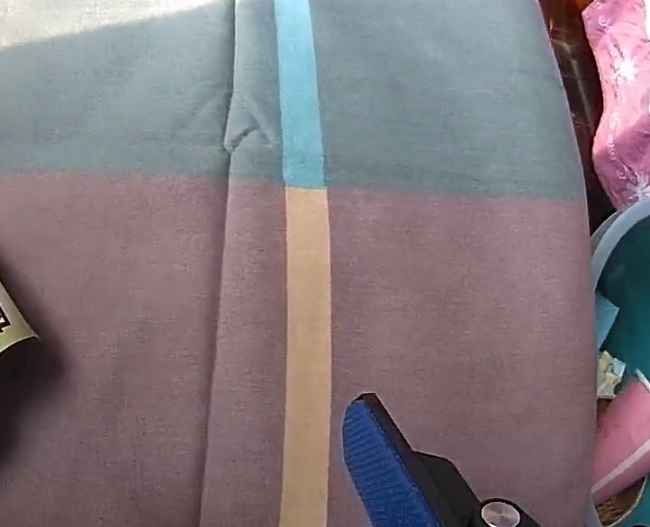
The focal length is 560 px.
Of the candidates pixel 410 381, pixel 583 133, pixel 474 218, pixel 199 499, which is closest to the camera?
pixel 199 499

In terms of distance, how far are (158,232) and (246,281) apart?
1.34 inches

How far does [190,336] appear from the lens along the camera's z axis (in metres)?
0.173

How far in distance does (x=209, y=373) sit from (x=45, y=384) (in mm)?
54

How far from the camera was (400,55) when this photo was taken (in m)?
0.222

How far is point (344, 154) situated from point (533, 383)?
0.362 feet

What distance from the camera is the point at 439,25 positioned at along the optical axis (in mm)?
232

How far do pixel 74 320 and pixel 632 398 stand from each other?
1.104ft

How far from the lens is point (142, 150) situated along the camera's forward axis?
187 mm

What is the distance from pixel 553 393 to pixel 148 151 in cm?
17.5

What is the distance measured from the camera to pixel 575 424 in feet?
0.641

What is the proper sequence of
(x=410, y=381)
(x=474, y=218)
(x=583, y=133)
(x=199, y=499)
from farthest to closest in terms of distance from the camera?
(x=583, y=133), (x=474, y=218), (x=410, y=381), (x=199, y=499)

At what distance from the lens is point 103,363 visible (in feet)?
0.538

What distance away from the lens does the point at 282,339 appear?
179 mm

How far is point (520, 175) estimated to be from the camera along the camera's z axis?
218 millimetres

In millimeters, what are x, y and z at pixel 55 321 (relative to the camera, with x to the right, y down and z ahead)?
(-87, 19, 164)

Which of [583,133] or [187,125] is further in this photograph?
[583,133]

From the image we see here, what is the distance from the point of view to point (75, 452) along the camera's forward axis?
0.506ft

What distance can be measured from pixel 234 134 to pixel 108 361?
0.301 ft

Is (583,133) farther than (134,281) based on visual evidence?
Yes

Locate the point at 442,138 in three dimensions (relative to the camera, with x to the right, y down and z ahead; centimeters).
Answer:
(4.8, -4.9, 21.4)

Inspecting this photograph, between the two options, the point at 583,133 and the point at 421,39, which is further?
the point at 583,133

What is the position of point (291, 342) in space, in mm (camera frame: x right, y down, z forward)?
(-11, 25, 180)
